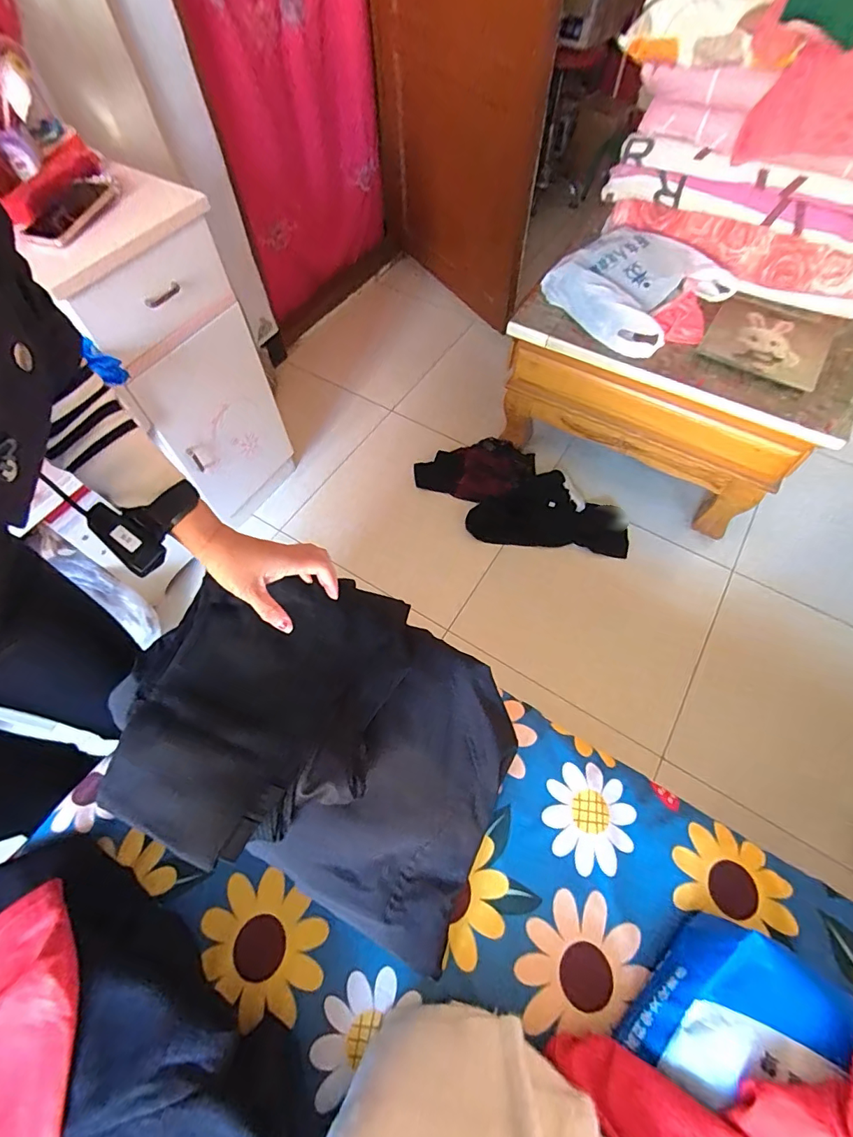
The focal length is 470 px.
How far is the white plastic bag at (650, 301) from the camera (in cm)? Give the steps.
Edges: (572, 252), (699, 342)
Physical size ≈ 38.6 cm
Size in the image = sqrt((699 - 572)^2 + (342 - 252)^2) = 156 px
Depth = focal length * physical size / size in the image = 470 * 38.6 / 156 = 116.3 cm
